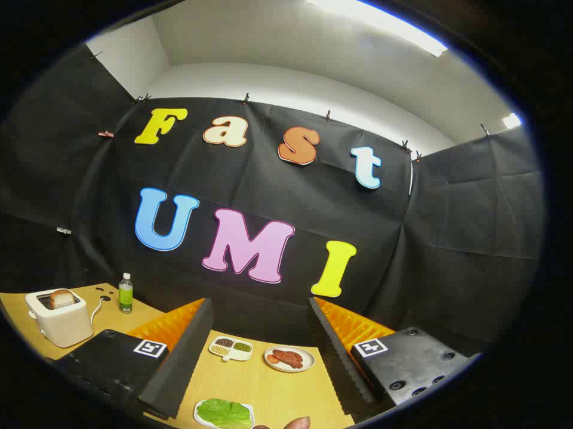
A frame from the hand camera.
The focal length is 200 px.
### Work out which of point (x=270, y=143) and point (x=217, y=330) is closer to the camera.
point (x=217, y=330)

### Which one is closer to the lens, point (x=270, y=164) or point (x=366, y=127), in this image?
point (x=270, y=164)

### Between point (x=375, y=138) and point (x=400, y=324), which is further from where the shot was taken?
point (x=375, y=138)

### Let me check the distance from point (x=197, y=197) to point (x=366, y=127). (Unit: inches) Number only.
45.8

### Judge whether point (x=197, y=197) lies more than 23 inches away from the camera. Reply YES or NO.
YES

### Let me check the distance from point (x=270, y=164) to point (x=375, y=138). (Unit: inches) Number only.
27.4

